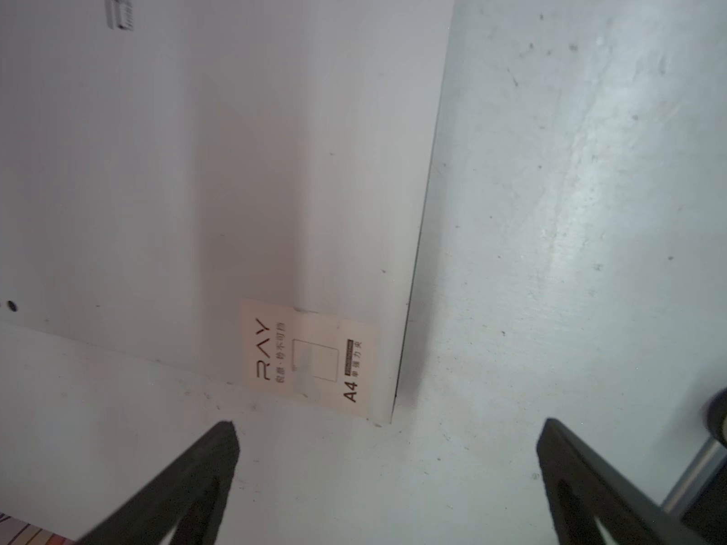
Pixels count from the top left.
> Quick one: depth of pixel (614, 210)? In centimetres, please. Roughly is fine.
~13 centimetres
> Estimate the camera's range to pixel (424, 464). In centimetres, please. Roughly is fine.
~21 centimetres
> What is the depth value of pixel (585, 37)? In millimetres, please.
~114 millimetres
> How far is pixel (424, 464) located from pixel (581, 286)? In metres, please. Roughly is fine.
~0.15 metres
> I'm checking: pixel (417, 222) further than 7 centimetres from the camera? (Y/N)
Y
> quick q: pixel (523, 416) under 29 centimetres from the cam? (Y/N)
Y
